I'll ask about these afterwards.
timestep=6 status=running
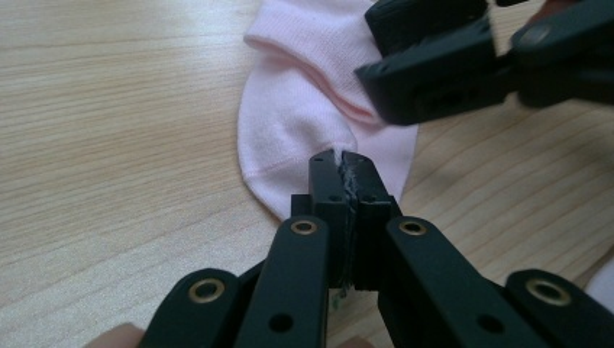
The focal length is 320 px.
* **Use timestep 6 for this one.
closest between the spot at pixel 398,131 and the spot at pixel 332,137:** The spot at pixel 332,137
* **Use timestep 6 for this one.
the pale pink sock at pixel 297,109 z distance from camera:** 5 in
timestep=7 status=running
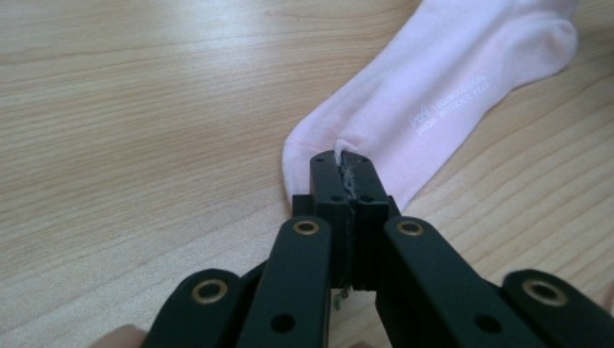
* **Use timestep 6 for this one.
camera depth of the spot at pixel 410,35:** 5 in
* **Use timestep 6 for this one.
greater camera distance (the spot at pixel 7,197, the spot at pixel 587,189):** The spot at pixel 587,189
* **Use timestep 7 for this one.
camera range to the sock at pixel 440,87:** 5 in
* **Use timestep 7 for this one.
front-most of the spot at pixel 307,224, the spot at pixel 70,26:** The spot at pixel 307,224
